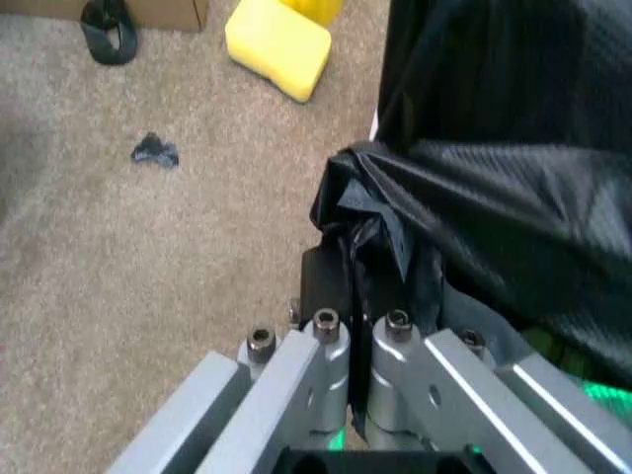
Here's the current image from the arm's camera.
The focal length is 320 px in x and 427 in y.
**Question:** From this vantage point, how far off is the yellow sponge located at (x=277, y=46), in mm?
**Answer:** 346 mm

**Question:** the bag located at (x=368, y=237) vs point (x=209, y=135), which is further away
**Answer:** point (x=209, y=135)

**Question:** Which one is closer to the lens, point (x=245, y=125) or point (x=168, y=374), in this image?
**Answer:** point (x=168, y=374)

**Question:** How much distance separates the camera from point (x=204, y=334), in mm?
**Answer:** 299 mm

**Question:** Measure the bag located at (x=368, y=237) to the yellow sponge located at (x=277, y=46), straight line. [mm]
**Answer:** 283 mm

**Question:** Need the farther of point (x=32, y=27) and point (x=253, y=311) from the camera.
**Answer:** point (x=32, y=27)

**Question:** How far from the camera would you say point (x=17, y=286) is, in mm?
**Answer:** 291 mm

